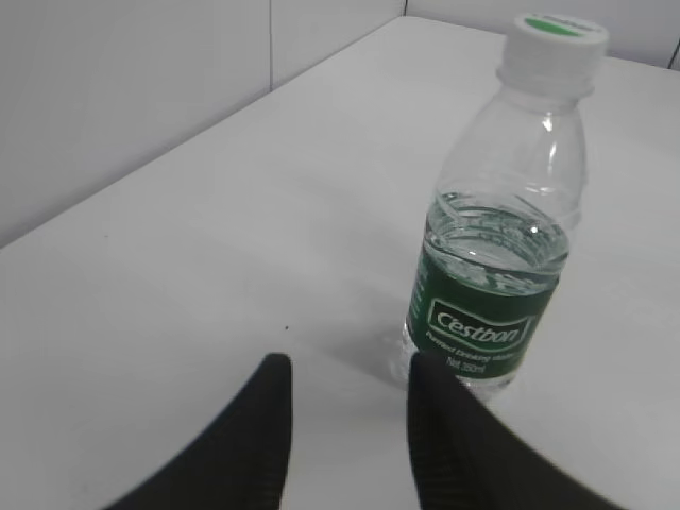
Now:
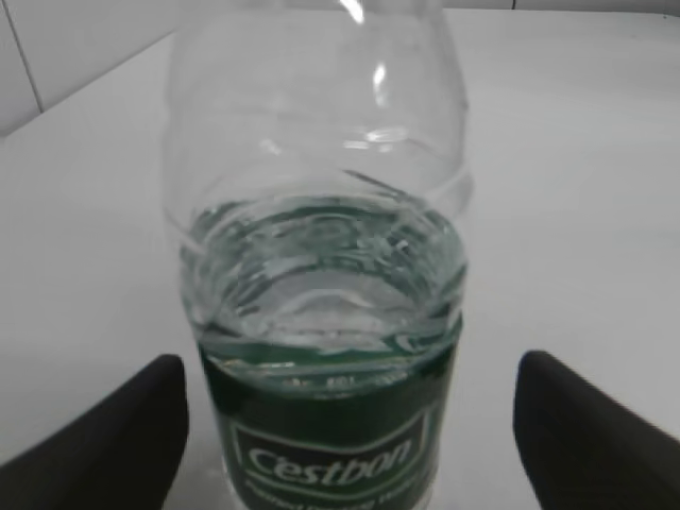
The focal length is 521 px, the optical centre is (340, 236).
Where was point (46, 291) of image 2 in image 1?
[288, 216]
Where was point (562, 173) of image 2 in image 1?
[668, 221]
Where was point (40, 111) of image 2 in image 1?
[271, 88]
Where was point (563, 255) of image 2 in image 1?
[647, 279]
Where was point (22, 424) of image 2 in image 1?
[281, 286]
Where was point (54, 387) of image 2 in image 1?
[297, 271]
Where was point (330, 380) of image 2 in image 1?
[497, 281]
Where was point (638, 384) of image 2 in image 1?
[671, 369]
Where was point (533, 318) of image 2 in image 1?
[610, 313]
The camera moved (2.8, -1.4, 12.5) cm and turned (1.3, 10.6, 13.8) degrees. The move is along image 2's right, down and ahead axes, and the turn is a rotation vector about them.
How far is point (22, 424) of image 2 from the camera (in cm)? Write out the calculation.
In image 1: (281, 286)
Lens distortion: small
Without the rotation = (281, 286) rotated by (-1.3, -10.6, -13.8) degrees = (197, 325)
Parallax in x = 197 − 22 = 175 px
Pixels from centre = 197 − 340 = -143 px
Depth = (focal length × move right − pixels from centre × move ahead) ÷ parallax = (521 × 2.8 − (-143) × 12.5) ÷ 175 = (1458.8 − (-1787.5)) ÷ 175 = 3246.3 ÷ 175 = 18.6 cm
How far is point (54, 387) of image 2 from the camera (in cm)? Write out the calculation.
In image 1: (297, 271)
Lens distortion: small
Without the rotation = (297, 271) rotated by (-1.3, -10.6, -13.8) degrees = (210, 306)
Parallax in x = 210 − 54 = 156 px
Pixels from centre = 210 − 340 = -130 px
Depth = (focal length × move right − pixels from centre × move ahead) ÷ parallax = (521 × 2.8 − (-130) × 12.5) ÷ 156 = (1458.8 − (-1625)) ÷ 156 = 3083.8 ÷ 156 = 19.8 cm
